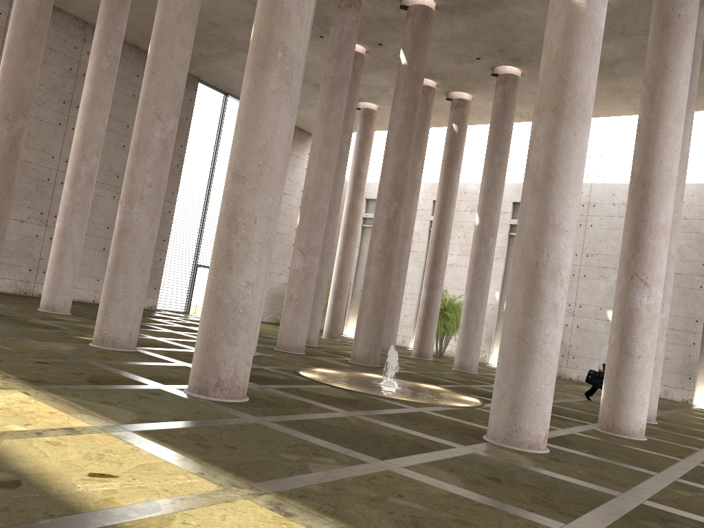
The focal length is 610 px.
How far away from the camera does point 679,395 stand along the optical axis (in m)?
22.4

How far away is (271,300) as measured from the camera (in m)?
32.0

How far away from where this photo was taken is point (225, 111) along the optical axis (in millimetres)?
28700

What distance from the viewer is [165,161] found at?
11765mm

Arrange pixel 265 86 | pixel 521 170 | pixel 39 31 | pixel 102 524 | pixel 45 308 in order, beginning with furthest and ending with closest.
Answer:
pixel 521 170
pixel 45 308
pixel 39 31
pixel 265 86
pixel 102 524

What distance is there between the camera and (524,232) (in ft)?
27.5

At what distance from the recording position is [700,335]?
22.3m

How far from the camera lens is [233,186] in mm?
8219

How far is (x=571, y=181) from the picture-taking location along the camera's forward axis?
27.1 ft

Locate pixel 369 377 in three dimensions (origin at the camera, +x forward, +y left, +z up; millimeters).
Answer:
(13844, -398, -2568)

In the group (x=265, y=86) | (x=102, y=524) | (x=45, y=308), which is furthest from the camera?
(x=45, y=308)

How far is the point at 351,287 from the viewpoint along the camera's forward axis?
106 ft

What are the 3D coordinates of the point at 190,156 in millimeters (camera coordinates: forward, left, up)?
(27607, 7300, 4872)

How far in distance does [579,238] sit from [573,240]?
60.0ft

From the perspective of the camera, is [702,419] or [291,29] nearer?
[291,29]

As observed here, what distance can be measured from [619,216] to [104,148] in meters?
20.7

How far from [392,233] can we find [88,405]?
1141 centimetres

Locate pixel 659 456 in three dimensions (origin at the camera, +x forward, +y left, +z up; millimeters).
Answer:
(9360, -4723, -2950)

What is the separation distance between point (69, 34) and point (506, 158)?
54.4ft

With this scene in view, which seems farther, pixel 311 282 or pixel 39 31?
pixel 311 282

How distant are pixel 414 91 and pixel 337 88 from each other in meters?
2.15

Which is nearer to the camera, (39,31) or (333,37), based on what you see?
(39,31)

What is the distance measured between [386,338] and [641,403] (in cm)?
1233
